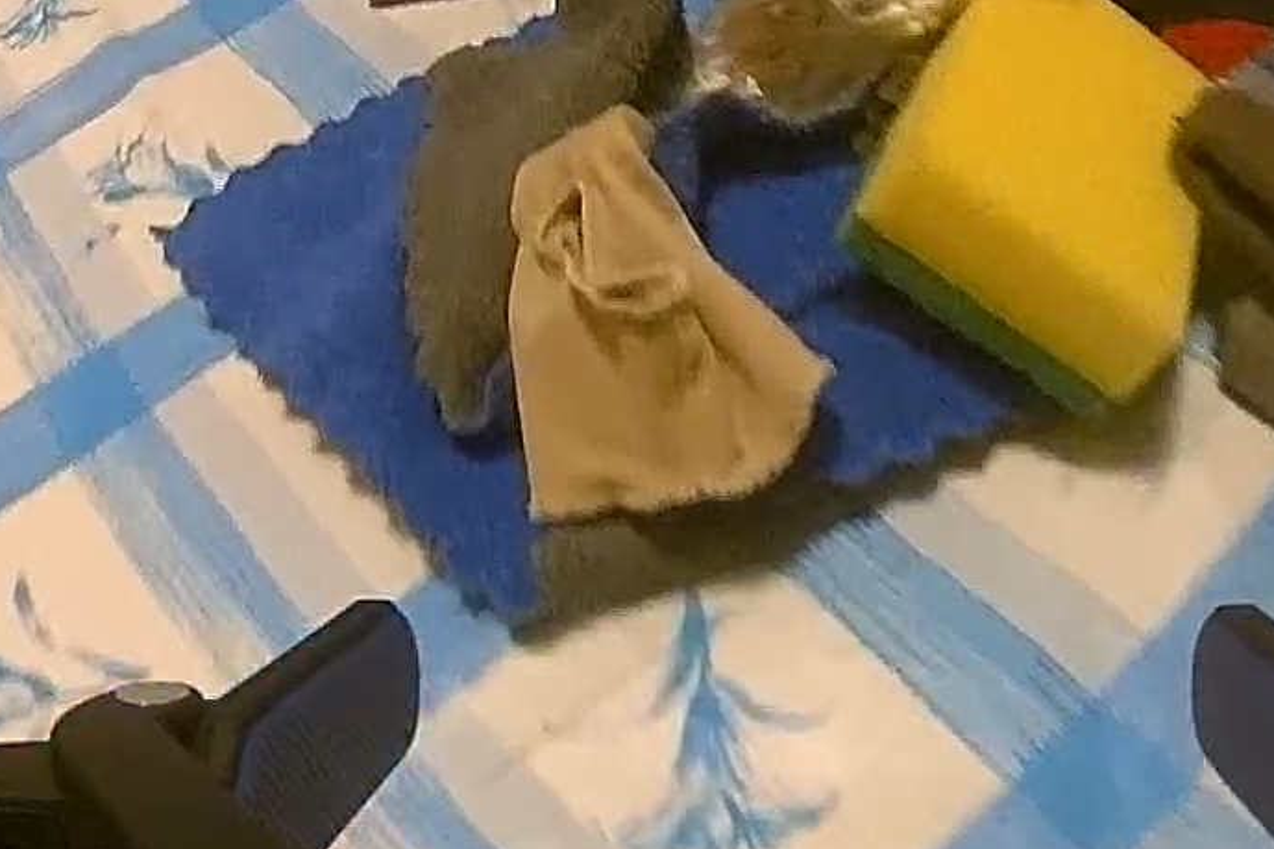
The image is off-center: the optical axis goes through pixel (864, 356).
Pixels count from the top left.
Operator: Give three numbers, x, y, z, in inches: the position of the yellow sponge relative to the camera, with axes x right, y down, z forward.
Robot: (1.8, -0.6, 10.9)
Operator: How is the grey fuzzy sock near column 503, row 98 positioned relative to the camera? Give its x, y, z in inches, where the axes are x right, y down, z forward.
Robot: (-3.3, -2.0, 14.4)
